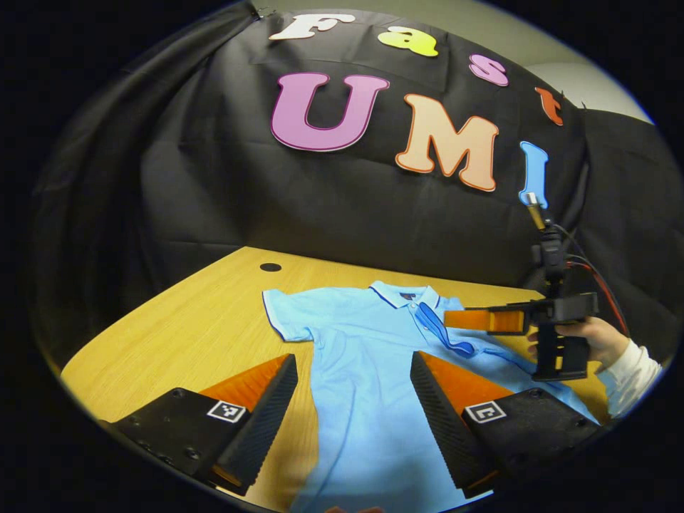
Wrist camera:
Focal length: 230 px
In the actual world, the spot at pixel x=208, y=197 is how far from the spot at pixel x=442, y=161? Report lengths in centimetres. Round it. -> 67
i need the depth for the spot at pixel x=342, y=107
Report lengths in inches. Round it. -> 19
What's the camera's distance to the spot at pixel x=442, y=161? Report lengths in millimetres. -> 531
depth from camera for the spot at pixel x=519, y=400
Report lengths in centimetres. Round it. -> 5
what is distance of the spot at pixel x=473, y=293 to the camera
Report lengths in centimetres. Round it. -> 55
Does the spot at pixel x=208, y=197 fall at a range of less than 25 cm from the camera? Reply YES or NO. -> NO.
